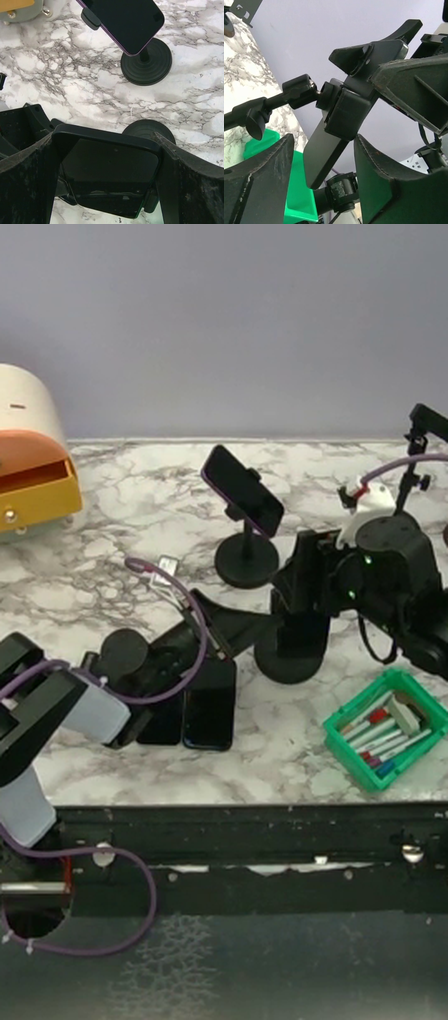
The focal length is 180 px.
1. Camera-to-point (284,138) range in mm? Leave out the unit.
127
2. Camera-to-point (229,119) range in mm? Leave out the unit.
144
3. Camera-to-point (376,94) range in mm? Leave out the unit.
144
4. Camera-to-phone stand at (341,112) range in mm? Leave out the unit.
134
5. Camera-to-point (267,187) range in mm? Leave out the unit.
86
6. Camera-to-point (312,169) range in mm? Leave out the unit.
182
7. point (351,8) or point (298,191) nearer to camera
point (298,191)
